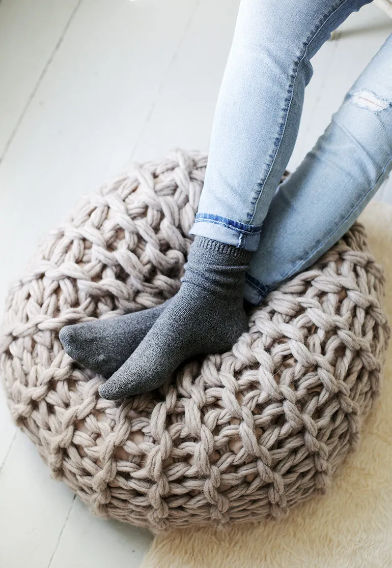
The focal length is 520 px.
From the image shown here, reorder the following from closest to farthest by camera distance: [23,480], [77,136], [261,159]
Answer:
[261,159] < [23,480] < [77,136]

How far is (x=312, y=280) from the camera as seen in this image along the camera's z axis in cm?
76

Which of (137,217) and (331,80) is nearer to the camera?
(137,217)

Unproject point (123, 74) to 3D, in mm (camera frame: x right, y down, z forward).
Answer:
(-156, -454, 1137)

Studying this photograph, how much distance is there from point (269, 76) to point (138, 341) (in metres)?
0.41

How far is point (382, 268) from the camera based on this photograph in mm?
813

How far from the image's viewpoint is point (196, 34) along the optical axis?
3.80 feet

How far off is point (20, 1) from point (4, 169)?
0.41 m

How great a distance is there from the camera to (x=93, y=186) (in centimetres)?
106

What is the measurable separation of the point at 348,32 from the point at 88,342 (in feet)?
2.96

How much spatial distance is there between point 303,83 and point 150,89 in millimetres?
486

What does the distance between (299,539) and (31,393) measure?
47cm

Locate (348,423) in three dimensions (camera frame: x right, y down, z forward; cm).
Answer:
(21, 20, 74)

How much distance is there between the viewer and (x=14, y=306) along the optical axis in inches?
31.2

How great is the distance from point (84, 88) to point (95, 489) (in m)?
0.82

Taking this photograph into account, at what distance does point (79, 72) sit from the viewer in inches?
44.6

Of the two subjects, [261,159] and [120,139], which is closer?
[261,159]

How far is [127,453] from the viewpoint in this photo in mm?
700

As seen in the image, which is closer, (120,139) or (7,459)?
(7,459)

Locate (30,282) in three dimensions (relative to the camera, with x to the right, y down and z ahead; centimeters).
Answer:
(-25, 0, 78)

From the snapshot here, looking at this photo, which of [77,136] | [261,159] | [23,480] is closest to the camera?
[261,159]

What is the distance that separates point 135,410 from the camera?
0.72 meters

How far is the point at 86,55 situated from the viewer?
114 centimetres
